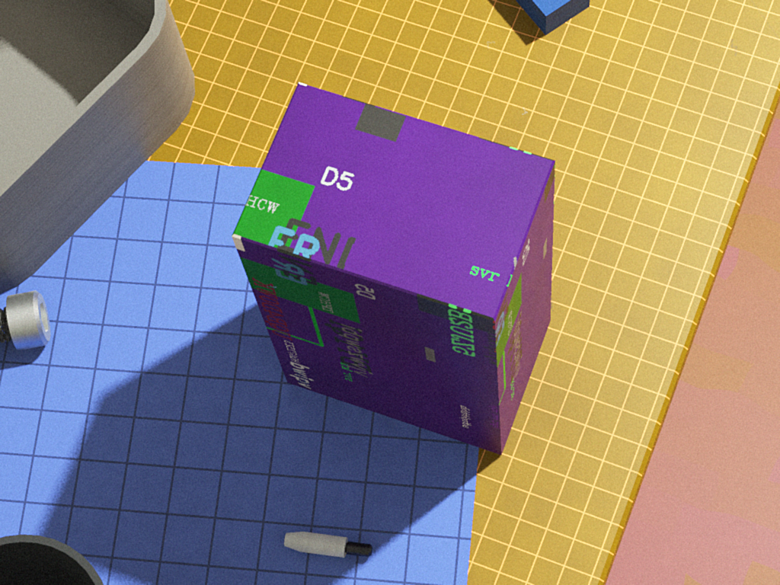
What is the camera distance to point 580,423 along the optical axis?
0.792 meters

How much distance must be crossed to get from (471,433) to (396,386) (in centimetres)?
4.4

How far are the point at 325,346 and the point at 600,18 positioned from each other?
9.16 inches

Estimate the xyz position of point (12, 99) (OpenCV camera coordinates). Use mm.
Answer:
(-177, -91, 866)

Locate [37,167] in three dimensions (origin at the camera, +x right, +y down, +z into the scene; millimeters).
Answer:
(-149, -53, 777)

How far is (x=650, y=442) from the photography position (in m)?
0.787

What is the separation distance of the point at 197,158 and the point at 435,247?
0.768ft

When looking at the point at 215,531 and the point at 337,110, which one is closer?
the point at 337,110

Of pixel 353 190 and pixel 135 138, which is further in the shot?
pixel 135 138

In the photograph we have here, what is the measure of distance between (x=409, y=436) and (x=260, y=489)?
6.8 centimetres

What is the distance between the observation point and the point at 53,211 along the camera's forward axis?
2.666ft

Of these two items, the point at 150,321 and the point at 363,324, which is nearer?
the point at 363,324

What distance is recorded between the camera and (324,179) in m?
0.660

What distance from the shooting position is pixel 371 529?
2.561ft

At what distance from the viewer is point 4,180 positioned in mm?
770

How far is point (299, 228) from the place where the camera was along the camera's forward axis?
2.145ft

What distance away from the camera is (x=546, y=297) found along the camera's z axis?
0.765 meters
